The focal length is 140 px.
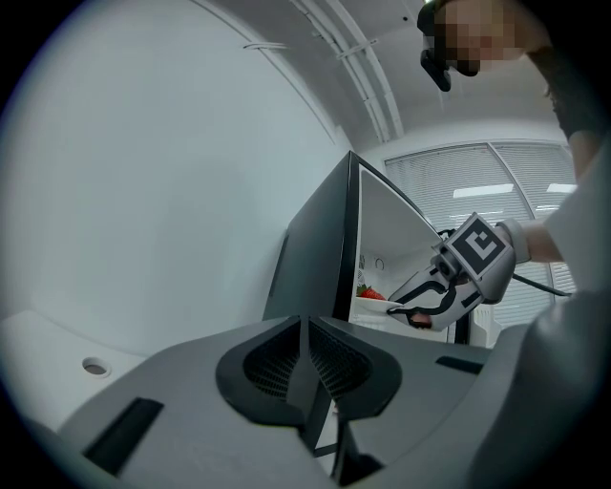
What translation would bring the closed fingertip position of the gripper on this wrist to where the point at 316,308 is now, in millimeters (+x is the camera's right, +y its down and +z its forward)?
(5, 19, 50)

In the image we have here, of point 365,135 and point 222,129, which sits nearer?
point 222,129

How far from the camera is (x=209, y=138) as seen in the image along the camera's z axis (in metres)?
0.325

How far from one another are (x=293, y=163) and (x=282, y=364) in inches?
27.34

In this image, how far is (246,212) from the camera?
1.361ft

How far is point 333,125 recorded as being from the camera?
1122 mm

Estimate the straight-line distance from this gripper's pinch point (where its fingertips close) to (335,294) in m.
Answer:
0.039

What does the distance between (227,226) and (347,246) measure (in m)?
0.335

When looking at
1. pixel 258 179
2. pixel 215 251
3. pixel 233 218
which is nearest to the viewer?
pixel 215 251

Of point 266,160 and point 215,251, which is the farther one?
point 266,160

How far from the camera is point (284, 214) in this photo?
527 millimetres

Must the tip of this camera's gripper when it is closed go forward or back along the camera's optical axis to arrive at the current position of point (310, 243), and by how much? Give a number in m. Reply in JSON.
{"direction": "forward", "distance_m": 0.141}

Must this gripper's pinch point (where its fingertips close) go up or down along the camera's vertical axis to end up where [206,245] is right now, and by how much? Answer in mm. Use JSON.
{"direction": "up", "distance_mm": 53}

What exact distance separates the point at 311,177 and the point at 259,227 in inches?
16.83

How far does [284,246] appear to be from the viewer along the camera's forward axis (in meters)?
0.441

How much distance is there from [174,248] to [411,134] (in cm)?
207.4

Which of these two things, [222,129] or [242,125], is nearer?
[222,129]

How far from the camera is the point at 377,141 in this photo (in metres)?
1.368

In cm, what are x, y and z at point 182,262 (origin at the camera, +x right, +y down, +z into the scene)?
(-28.0, 3.7, 27.1)

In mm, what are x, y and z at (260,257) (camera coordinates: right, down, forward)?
(-138, 35, 429)

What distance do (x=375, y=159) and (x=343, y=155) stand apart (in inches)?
17.59

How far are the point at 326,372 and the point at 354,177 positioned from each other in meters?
0.247

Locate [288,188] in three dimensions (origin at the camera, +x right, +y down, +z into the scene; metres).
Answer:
(-0.067, -0.232, 0.559)

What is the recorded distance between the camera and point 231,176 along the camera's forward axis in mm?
383

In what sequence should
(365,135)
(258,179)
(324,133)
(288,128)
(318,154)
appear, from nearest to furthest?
(258,179), (288,128), (318,154), (324,133), (365,135)

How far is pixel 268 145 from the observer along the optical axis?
504mm

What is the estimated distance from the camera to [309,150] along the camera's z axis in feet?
2.377
